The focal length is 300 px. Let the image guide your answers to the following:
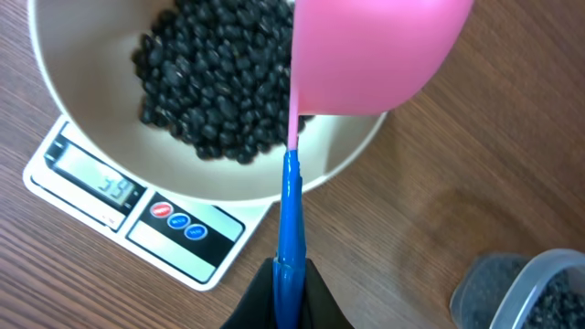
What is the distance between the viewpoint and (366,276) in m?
0.256

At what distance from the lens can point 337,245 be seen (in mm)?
252

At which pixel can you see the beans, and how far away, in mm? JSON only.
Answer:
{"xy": [210, 82], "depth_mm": 185}

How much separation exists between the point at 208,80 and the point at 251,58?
0.031 m

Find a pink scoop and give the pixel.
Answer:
[366, 55]

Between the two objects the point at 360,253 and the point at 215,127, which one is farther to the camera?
the point at 360,253

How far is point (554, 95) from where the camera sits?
0.950ft

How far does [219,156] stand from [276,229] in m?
0.084

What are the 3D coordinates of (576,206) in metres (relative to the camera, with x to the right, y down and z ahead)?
(0.288, 0.043, 0.295)

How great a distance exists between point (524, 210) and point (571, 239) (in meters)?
0.064

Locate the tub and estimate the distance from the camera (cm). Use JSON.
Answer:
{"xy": [529, 292], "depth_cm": 19.9}

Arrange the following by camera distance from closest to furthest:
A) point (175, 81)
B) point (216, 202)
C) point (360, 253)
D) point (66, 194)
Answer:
point (216, 202)
point (175, 81)
point (66, 194)
point (360, 253)

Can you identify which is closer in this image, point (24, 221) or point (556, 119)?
point (24, 221)

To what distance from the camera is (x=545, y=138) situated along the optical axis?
288 mm

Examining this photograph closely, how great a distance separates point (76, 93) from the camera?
0.134 metres

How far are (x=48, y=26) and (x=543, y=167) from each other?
0.393m

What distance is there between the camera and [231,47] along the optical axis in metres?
0.187

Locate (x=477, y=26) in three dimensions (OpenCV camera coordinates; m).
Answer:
(0.176, -0.129, 0.274)

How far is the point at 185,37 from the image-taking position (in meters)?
0.185

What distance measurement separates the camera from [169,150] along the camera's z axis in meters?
0.176
